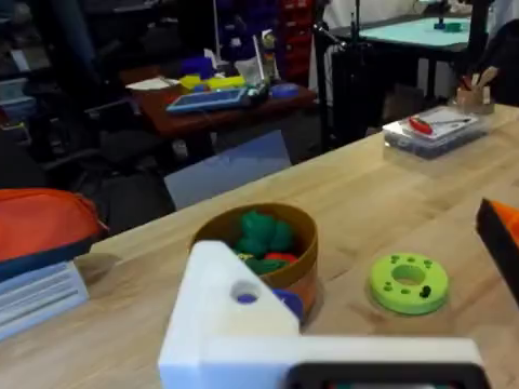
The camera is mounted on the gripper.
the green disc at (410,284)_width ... 8 cm
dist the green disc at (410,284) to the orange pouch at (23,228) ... 47 cm
